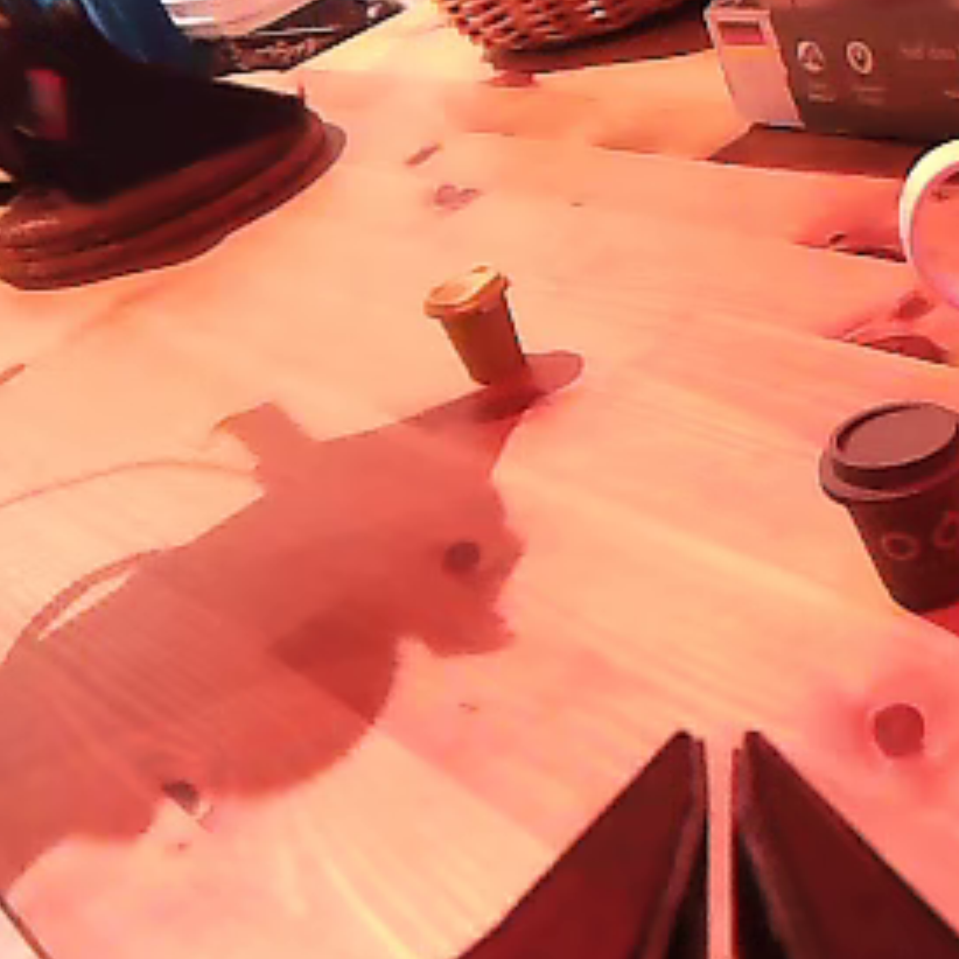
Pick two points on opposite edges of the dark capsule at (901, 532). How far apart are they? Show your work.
Real size ≈ 4.8 cm
Endpoints: (898, 403), (903, 606)
Apparent size = √((903 − 898)² + (606 − 403)²) = 203 px
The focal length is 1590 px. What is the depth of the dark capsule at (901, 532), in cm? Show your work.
Distance = focal length × real size ÷ apparent size = 1590 × 4.8 ÷ 203 = 37.6 cm
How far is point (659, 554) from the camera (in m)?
0.43
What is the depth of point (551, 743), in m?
0.38
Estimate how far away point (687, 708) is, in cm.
37.4
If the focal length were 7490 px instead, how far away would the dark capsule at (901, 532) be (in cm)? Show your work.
Distance = focal length × real size ÷ apparent size = 7490 × 4.8 ÷ 203 = 177.1 cm
